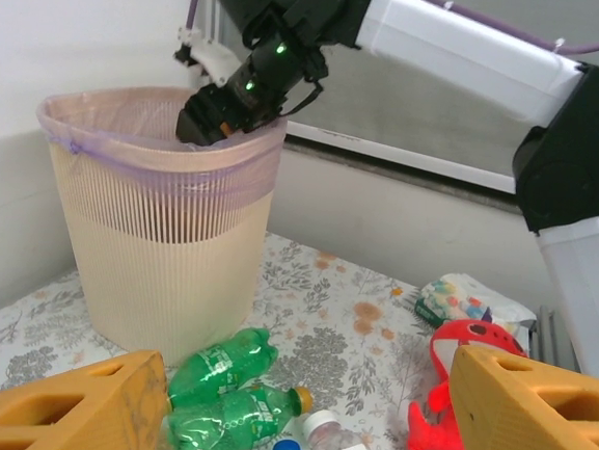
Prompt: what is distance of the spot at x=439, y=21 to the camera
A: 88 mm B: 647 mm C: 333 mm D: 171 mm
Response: C: 333 mm

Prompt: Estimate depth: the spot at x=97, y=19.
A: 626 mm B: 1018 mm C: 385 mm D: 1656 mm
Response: A: 626 mm

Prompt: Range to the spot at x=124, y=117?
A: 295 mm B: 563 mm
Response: B: 563 mm

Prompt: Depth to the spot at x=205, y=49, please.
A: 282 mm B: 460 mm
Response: B: 460 mm

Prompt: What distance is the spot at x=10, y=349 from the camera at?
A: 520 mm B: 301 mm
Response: A: 520 mm

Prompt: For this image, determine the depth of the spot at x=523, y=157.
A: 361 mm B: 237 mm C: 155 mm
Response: A: 361 mm

